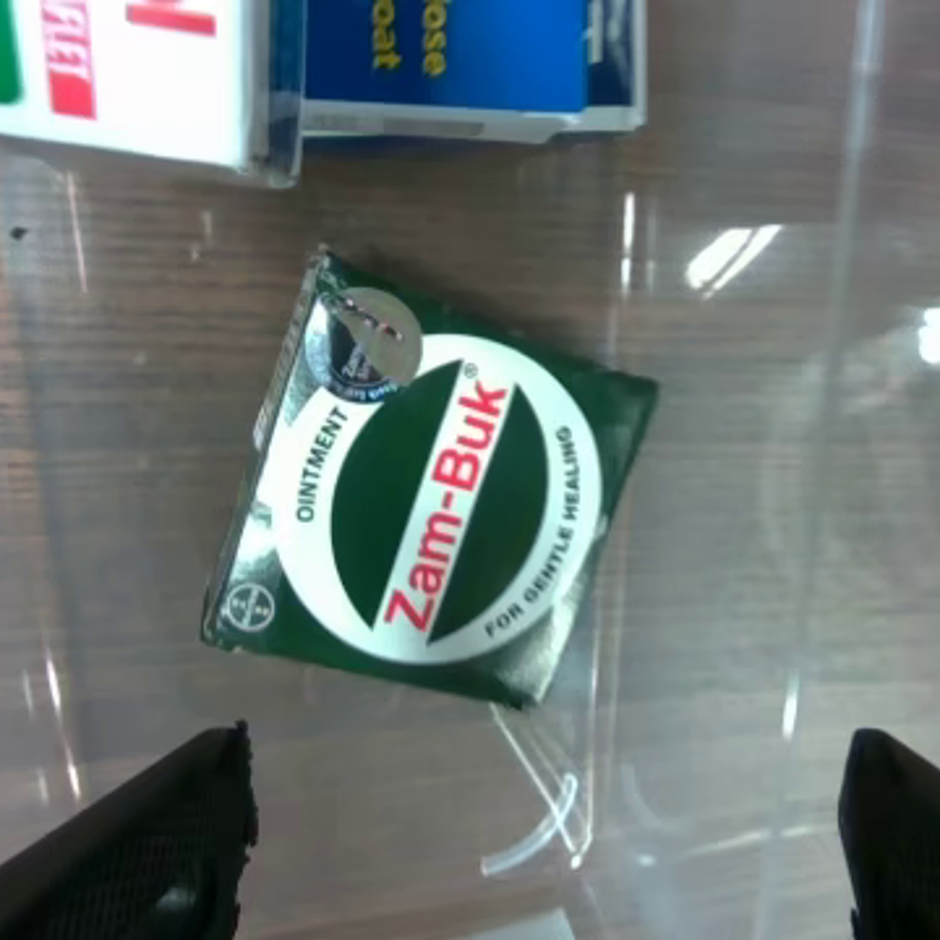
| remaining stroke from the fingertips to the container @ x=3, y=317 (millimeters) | 70 |
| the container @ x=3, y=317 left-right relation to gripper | left |
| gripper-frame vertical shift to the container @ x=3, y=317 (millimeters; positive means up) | 33 |
